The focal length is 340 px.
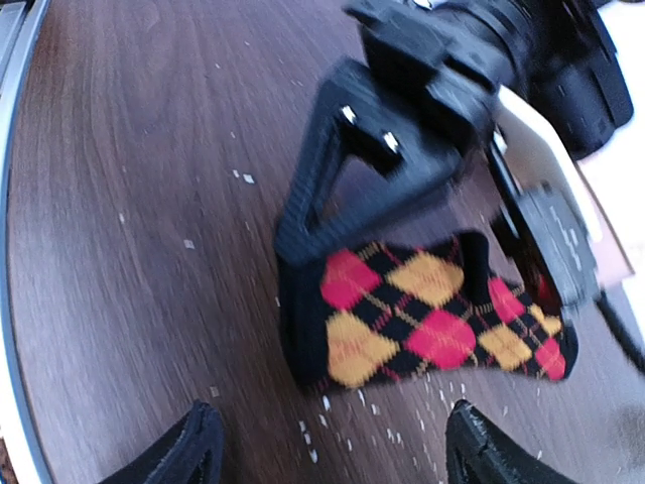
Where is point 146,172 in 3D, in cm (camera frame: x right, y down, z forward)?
(-8.9, -3.3, 15.0)

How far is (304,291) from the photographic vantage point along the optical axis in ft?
0.48

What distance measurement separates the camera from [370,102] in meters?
0.13

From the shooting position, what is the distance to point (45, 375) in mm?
90

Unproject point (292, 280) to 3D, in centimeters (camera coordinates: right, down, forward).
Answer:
(-1.5, 1.7, 14.5)

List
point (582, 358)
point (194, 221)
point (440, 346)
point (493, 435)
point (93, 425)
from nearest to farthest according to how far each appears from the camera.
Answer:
point (493, 435)
point (93, 425)
point (194, 221)
point (440, 346)
point (582, 358)

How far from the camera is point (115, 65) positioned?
0.17 metres

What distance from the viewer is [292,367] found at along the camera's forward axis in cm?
13.9

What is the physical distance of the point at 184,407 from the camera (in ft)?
0.36

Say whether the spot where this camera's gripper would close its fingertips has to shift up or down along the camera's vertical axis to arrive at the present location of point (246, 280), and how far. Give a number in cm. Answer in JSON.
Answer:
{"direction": "up", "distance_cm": 3.6}

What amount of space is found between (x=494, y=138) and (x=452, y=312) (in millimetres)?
110

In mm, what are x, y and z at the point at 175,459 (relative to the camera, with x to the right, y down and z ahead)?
(-36, 52, 64)

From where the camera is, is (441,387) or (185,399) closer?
(185,399)

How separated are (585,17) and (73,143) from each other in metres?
0.27

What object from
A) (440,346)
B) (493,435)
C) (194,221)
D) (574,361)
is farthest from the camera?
(574,361)

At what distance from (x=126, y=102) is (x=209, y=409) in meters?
0.17

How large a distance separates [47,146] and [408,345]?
0.21 meters

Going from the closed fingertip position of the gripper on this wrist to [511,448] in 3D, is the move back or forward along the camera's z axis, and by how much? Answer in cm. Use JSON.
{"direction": "back", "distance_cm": 3.2}

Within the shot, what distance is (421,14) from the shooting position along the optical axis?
97 millimetres

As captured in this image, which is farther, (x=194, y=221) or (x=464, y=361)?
(x=464, y=361)

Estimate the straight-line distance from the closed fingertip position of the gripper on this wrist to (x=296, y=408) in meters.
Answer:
0.04

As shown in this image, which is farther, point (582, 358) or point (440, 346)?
point (582, 358)

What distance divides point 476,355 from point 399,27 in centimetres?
18.1

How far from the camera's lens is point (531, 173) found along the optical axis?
0.12 metres

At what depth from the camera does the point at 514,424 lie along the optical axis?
18.1 cm

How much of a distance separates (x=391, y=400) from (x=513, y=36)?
18.0cm

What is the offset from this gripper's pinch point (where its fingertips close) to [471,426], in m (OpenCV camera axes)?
(0.036, -0.006, -0.017)
